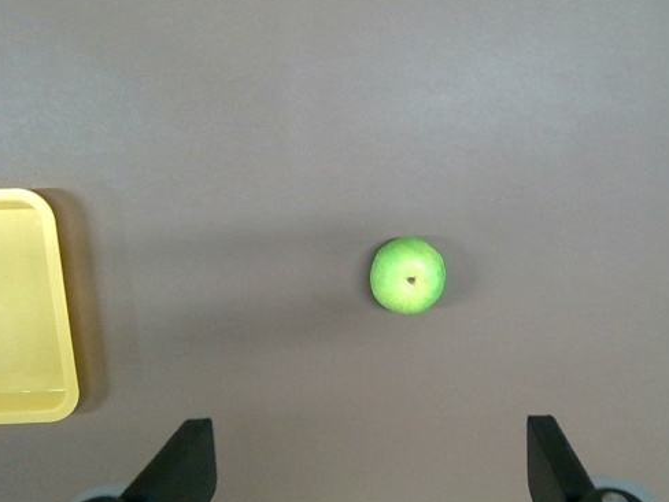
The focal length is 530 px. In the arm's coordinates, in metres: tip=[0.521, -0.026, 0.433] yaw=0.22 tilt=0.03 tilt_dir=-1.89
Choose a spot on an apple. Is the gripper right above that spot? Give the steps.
Apple: pixel (406, 275)
Where the gripper would land: (399, 232)
Gap right in the picture ≈ 0.008 m
Gap up in the picture ≈ -0.036 m
Picture right, in the arm's axes = (cos(yaw), sin(yaw)) = (cos(0.22), sin(0.22)) = (0.976, 0.218)
Picture up, in the arm's axes = (-sin(yaw), cos(yaw)) = (-0.218, 0.976)
Move = gap right * picture right + gap up * picture up = 0.008 * (0.976, 0.218) + (-0.036) * (-0.218, 0.976) = (0.016, -0.033) m
Target = tip + move = (0.521, -0.026) + (0.016, -0.033) = (0.537, -0.059) m
Length of the move = sqrt(0.016^2 + (-0.033)^2) = 0.037 m
Lined up (within 0.02 m)? 0.037 >= 0.02, so no
